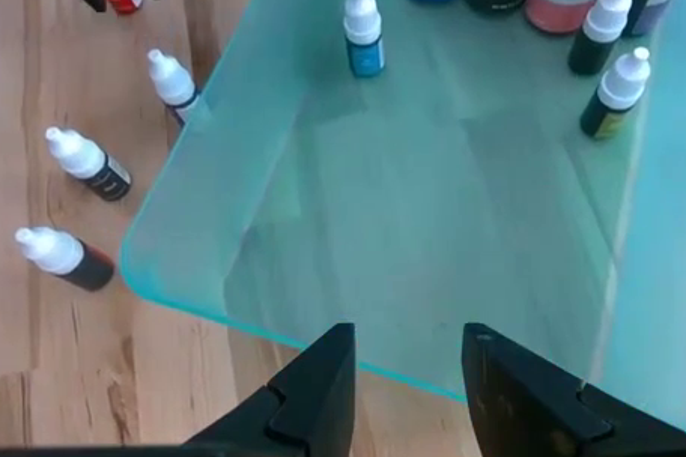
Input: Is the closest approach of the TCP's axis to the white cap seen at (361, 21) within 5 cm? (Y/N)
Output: N
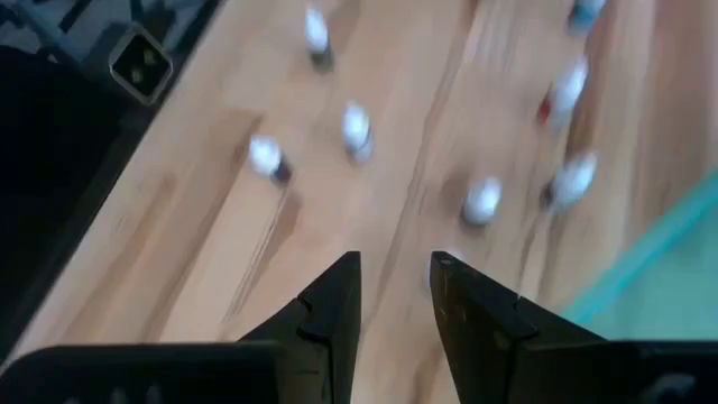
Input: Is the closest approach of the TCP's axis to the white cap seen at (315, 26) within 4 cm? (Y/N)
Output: N
